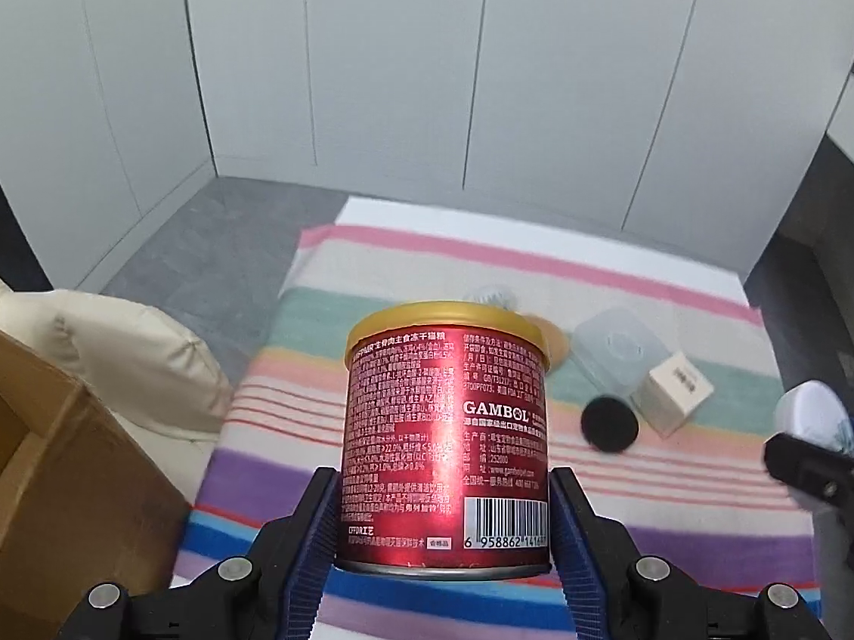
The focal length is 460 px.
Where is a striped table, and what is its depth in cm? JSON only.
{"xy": [709, 320], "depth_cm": 47.7}
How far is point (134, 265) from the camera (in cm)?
113.1
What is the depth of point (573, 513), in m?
0.09
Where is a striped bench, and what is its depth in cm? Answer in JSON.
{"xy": [671, 515], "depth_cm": 33.2}
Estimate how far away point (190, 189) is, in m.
1.32
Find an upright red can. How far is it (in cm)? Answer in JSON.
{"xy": [447, 446], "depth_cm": 9.4}
